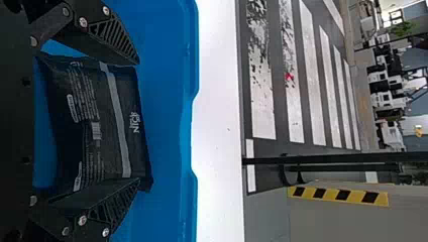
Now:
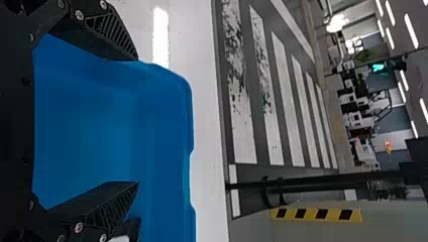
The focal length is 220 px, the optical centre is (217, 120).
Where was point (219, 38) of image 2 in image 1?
[241, 2]
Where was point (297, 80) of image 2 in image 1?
[323, 53]
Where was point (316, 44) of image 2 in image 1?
[348, 14]
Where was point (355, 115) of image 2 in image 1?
[385, 95]
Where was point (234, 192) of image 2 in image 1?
[250, 167]
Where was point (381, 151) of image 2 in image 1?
[409, 135]
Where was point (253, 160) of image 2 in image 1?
[272, 136]
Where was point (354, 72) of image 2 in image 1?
[389, 47]
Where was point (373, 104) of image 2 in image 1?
[407, 83]
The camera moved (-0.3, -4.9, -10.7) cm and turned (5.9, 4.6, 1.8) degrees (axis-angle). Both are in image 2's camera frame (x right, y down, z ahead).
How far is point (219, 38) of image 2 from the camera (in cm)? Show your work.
Same point in image 1: (241, 2)
Lens distortion: small
Corrected for the turn = (241, 2) rotated by (-5.9, -4.6, -1.8) degrees = (219, 30)
Shift in y = 30 - 38 = -8 px, too small to triangulate
Depth ~ 221.4 cm
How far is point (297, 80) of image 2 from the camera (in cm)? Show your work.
Same point in image 1: (323, 53)
Lens distortion: small
Corrected for the turn = (323, 53) rotated by (-5.9, -4.6, -1.8) degrees = (298, 76)
Shift in y = 76 - 80 = -4 px, too small to triangulate
Depth ~ 436.6 cm
